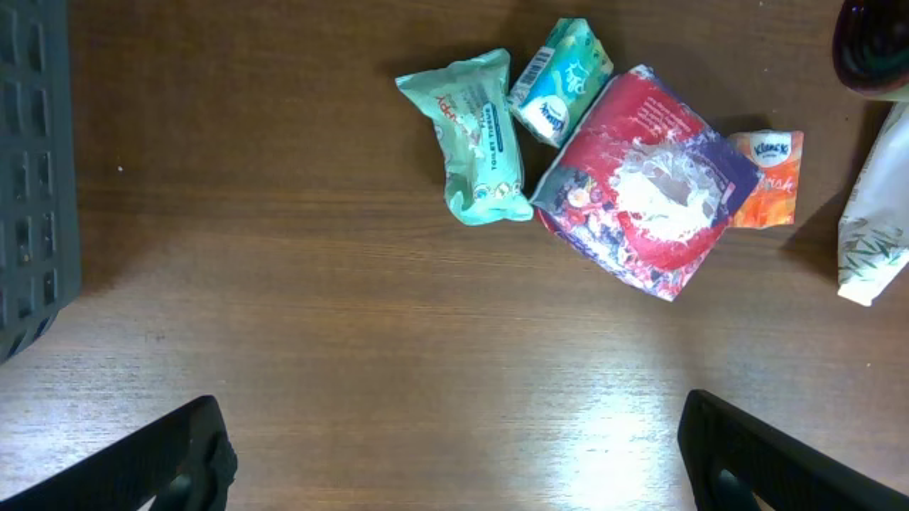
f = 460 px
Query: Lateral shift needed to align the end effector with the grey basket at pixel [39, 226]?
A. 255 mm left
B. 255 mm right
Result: A.
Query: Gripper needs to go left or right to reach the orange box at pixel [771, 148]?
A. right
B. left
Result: A.
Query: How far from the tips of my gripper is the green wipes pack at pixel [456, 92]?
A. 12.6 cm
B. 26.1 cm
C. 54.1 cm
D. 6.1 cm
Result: B.
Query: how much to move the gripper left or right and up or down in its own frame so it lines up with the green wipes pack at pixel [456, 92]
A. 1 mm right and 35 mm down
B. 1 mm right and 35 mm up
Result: B.
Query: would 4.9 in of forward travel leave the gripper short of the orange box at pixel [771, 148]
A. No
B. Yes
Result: B.
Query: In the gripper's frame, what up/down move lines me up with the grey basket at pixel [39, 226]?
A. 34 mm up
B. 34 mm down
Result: B.
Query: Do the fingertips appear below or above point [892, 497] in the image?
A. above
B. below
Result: A.
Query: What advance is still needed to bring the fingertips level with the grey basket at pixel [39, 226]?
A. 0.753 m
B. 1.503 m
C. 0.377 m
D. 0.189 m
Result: D.
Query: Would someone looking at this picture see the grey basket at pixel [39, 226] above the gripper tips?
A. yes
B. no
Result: A.
